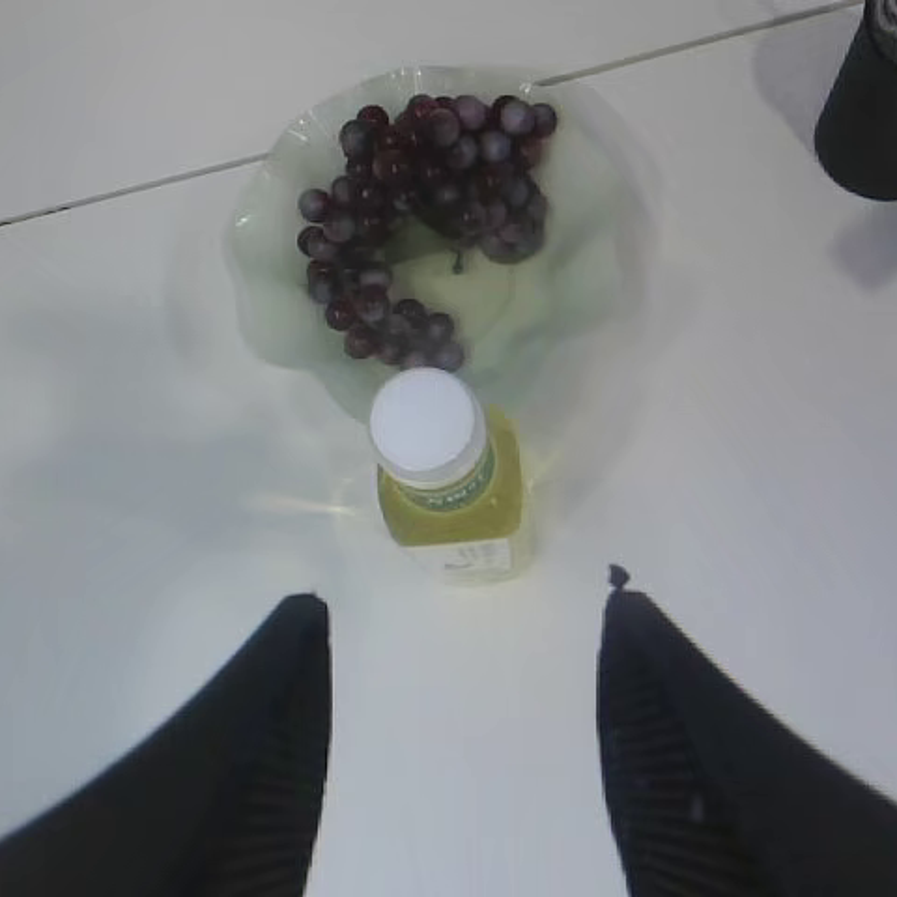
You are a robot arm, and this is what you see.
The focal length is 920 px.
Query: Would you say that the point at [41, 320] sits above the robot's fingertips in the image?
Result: Yes
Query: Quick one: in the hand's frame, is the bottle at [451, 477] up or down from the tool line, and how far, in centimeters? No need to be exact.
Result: 6 centimeters down
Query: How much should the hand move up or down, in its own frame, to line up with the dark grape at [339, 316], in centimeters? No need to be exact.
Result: 6 centimeters down
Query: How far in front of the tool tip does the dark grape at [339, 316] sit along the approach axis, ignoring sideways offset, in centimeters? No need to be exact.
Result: About 42 centimeters
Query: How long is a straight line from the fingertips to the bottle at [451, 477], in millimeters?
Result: About 204 millimeters
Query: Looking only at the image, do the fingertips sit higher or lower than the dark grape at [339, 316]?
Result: Lower
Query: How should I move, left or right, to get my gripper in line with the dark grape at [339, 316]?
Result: Left
